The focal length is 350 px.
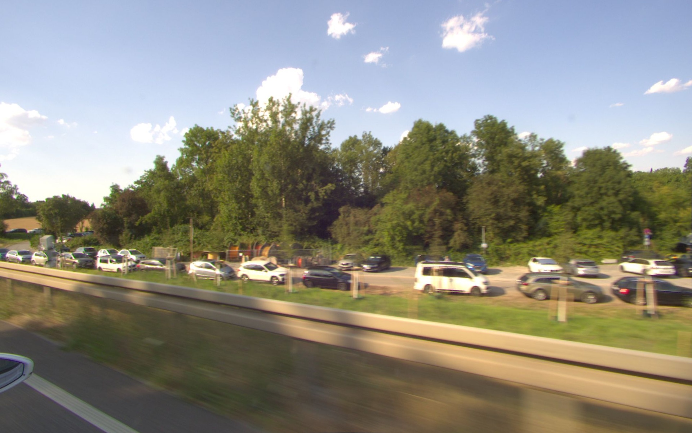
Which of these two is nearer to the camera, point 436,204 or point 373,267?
point 373,267

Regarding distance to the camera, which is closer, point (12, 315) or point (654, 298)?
point (12, 315)

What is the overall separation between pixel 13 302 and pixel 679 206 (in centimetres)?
5816

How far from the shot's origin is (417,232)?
3953 centimetres

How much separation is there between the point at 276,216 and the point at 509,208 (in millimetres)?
27882

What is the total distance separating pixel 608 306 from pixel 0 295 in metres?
26.6

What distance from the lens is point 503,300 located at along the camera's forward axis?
22.4 metres

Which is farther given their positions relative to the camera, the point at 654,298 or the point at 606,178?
the point at 606,178

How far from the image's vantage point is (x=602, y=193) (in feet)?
134

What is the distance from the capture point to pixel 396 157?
58.2 m

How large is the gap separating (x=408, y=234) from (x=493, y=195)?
1184cm

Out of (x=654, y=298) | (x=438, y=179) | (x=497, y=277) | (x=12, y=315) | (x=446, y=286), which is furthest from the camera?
(x=438, y=179)

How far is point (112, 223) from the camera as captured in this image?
4950 cm

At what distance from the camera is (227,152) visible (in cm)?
5069

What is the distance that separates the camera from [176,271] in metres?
32.1

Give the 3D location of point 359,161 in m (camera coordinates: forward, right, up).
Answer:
(60.26, 2.21, 10.06)

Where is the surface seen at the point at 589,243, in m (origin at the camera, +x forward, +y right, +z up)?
(40.27, 27.71, -2.26)

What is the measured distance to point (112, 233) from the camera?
49.4 meters

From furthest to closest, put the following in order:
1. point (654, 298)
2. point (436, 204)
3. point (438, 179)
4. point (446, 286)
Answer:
point (438, 179) > point (436, 204) > point (446, 286) > point (654, 298)

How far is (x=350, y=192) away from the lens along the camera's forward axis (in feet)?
185

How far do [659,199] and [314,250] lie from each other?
1651 inches

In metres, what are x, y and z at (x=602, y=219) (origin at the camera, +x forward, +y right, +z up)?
(45.19, 32.68, 0.48)

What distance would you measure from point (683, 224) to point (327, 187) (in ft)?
141
